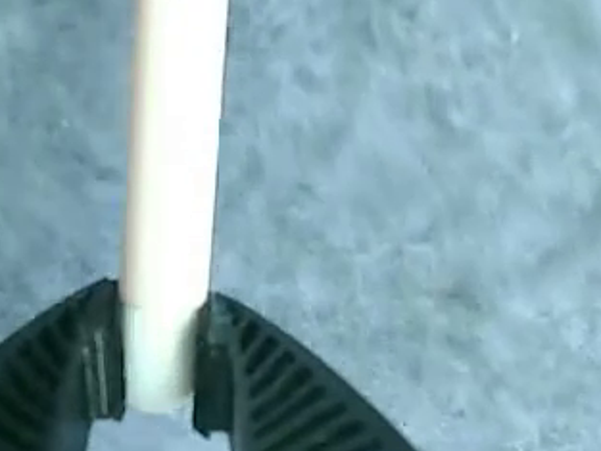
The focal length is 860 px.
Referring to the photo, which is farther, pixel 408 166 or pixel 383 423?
pixel 408 166

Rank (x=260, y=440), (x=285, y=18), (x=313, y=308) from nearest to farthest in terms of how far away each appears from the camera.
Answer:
(x=260, y=440) < (x=285, y=18) < (x=313, y=308)

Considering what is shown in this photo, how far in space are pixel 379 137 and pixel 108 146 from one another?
0.05 m

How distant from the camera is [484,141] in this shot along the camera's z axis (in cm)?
16.1

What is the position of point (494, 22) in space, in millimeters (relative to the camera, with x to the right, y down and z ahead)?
(33, -35, 151)

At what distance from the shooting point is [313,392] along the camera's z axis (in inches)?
4.23

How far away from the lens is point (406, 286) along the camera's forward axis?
0.17 meters

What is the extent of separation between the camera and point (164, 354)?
4.83 inches

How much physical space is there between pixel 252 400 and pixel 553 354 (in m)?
0.10

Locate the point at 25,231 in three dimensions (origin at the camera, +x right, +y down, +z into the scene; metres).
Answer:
(-0.052, 0.001, 0.162)

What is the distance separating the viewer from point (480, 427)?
7.55 inches

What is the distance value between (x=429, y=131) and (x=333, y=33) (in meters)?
0.03

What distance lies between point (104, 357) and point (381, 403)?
0.09 m

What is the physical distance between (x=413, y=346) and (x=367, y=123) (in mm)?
50

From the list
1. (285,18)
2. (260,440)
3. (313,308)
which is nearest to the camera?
(260,440)

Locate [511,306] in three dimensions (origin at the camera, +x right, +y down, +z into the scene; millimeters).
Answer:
(41, 16, 178)

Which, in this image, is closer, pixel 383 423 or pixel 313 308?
pixel 383 423

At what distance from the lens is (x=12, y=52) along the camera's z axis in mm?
145

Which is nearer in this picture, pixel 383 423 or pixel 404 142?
pixel 383 423

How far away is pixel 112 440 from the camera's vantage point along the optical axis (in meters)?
0.18

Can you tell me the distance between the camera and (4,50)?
14.5cm

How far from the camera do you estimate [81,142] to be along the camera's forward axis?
0.506 feet
